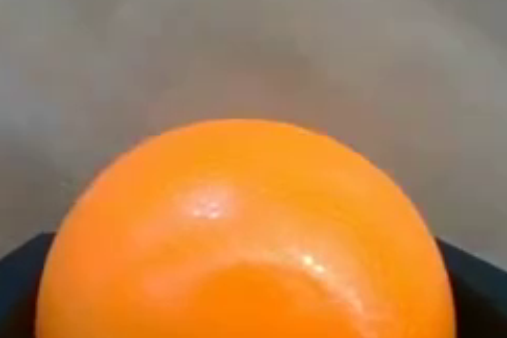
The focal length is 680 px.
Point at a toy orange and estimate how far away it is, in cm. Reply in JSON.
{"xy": [247, 311], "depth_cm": 7.0}
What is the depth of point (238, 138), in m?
0.08
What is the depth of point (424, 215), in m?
0.12
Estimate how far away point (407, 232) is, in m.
0.08
